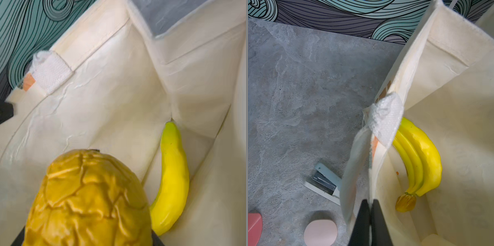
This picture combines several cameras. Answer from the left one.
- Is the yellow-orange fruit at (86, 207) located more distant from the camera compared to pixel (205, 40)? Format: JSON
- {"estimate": false}
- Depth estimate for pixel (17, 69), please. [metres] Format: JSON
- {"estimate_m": 0.545}
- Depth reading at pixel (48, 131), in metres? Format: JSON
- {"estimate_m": 0.228}
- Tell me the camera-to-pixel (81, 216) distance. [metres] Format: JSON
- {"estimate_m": 0.062}
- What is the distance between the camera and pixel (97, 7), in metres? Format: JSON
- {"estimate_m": 0.162}
